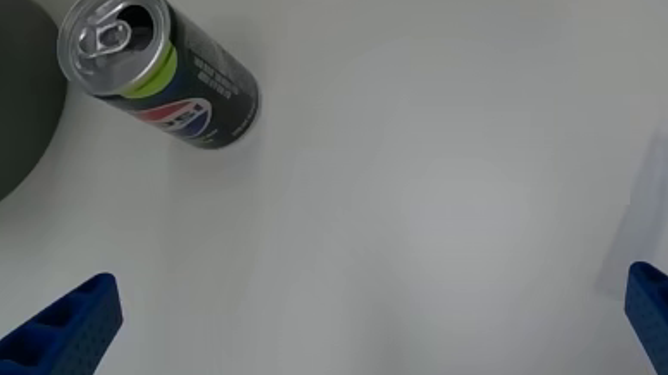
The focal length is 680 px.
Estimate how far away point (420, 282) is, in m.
0.33
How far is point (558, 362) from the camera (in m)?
0.31
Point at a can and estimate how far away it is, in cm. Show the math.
Pixel: (131, 47)
Opposite edges: (130, 113), (190, 23)
Size in the image = √((190 − 130)² + (113 − 23)²) = 108 px
Physical size ≈ 4.8 cm
Depth = focal length × physical size / size in the image = 680 × 4.8 / 108 = 30.2 cm
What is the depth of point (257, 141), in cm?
37.2
